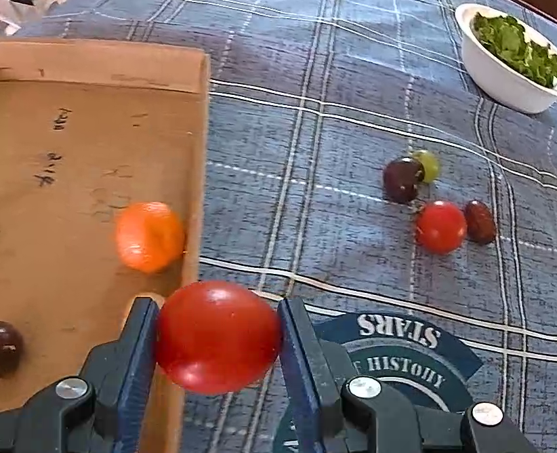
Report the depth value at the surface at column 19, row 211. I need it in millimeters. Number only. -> 213
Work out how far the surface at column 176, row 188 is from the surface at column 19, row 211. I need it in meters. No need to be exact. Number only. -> 0.10
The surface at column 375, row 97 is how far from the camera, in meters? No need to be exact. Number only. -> 0.34
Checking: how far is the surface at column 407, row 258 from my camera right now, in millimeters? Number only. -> 250
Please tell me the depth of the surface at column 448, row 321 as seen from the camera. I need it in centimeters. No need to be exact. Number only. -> 23
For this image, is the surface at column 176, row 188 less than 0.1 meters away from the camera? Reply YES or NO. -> NO
